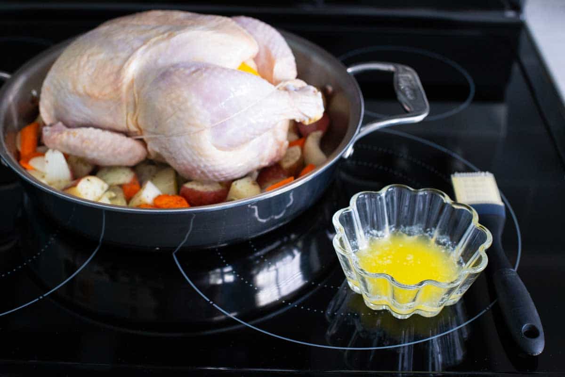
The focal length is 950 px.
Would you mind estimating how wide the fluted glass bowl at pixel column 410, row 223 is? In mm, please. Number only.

120

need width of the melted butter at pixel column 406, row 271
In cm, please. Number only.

7.4

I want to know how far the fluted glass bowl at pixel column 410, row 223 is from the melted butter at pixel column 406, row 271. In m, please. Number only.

0.065

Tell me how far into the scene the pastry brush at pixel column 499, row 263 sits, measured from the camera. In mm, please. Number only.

723

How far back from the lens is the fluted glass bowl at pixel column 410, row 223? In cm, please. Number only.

76.6

